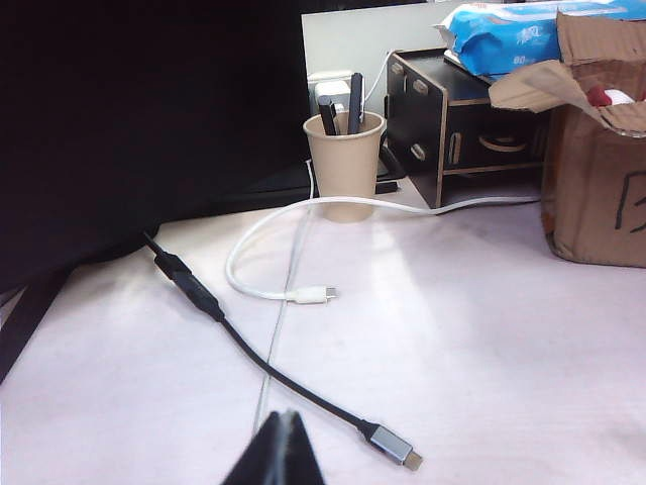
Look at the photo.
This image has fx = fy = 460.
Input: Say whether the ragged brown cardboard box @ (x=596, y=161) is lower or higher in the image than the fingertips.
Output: higher
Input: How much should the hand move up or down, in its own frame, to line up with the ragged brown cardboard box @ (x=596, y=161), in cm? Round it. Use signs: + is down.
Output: 3
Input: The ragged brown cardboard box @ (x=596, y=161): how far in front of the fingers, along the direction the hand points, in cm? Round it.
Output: 25
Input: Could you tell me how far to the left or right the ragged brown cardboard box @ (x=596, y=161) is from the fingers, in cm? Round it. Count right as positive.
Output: 19
